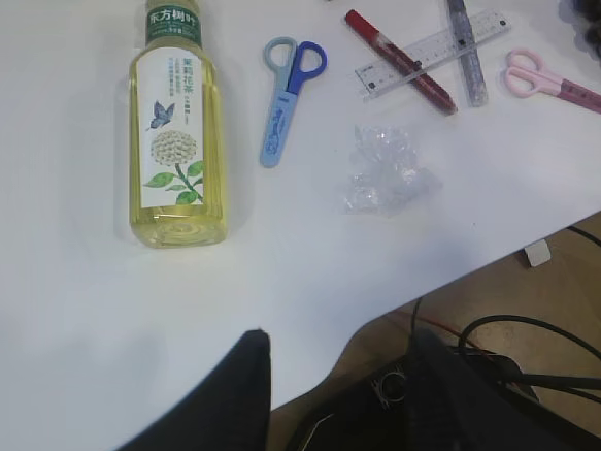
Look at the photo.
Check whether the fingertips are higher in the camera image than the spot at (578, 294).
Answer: No.
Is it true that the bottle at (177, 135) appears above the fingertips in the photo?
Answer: Yes.
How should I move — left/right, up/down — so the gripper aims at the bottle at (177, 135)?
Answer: Left by 0.104 m, up by 0.012 m.
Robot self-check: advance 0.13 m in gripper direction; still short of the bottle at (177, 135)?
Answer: Yes.
